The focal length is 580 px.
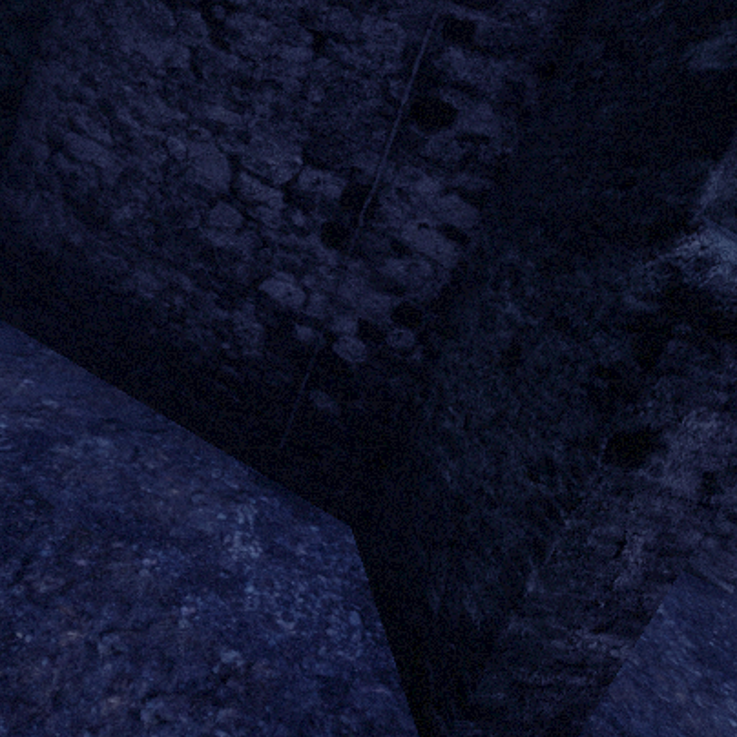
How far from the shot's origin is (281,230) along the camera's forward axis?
3876 mm

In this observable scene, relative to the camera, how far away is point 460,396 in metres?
3.17

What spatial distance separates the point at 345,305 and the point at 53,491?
1983 millimetres

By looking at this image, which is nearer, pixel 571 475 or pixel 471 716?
pixel 571 475

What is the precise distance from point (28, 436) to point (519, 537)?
2837mm

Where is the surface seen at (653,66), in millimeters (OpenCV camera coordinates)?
(1211, -1289, 2413)

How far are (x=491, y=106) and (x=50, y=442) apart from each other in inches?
130

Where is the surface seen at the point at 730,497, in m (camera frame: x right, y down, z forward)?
(3.30, 1.15, 5.52)

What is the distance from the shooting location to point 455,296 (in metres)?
3.57

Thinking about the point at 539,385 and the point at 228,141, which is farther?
the point at 228,141

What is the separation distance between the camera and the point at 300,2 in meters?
3.61

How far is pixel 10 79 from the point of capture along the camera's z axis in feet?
14.0

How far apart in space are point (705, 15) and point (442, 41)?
1581 millimetres

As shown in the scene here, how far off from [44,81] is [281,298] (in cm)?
261

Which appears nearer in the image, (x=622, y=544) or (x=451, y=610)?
(x=622, y=544)

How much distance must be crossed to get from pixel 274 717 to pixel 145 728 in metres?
0.51

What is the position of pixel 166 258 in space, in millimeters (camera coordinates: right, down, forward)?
(-1476, -820, 4182)

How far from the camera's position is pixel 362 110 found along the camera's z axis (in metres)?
3.59

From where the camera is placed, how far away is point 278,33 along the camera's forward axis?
3.69 meters

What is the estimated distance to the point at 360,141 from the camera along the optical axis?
3.62 metres

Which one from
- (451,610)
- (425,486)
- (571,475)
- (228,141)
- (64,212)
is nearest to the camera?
(571,475)

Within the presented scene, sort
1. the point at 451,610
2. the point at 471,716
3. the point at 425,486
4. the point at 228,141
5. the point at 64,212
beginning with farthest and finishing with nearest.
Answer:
the point at 64,212
the point at 228,141
the point at 425,486
the point at 451,610
the point at 471,716

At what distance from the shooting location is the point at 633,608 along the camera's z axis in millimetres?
2443
